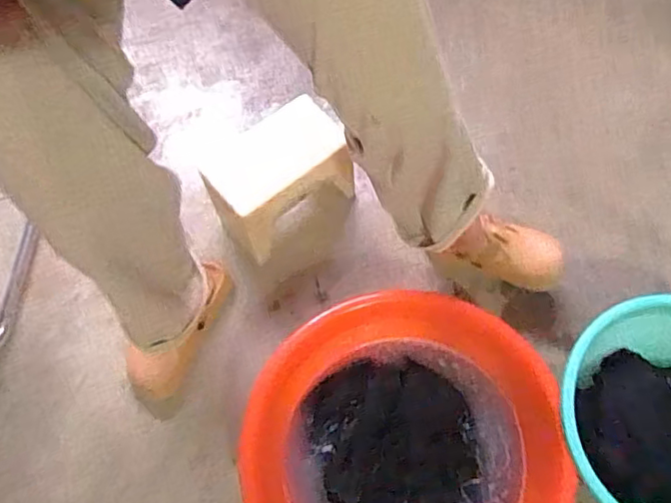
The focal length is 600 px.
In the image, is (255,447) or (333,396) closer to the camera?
(255,447)

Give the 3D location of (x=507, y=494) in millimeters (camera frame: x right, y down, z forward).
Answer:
(259, 365, 861)

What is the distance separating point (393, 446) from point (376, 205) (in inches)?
18.33

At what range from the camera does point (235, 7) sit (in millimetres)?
1355

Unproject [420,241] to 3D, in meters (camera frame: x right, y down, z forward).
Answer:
(0.131, -0.015, 0.906)

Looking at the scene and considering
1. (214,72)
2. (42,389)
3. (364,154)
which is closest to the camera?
(364,154)

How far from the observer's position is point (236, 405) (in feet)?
3.30

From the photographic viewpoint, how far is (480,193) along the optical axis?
0.87 m

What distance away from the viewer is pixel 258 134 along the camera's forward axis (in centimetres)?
126.3

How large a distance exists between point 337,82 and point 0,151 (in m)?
0.32

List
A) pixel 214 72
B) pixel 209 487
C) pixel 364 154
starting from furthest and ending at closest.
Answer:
pixel 214 72, pixel 209 487, pixel 364 154

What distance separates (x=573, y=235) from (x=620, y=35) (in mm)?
546

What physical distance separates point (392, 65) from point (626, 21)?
3.331 feet

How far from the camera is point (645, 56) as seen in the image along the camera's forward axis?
1305mm

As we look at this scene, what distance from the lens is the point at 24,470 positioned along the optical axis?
997 millimetres

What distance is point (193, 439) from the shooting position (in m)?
0.98

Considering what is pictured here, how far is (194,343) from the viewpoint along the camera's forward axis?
1038 millimetres

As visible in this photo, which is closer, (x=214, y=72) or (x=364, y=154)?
(x=364, y=154)

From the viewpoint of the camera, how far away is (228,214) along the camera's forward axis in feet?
3.64

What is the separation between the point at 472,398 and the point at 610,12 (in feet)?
3.20

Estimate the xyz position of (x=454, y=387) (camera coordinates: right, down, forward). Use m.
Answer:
(0.196, 0.224, 0.957)

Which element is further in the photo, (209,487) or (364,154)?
(209,487)

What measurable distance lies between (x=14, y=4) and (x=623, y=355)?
0.92m
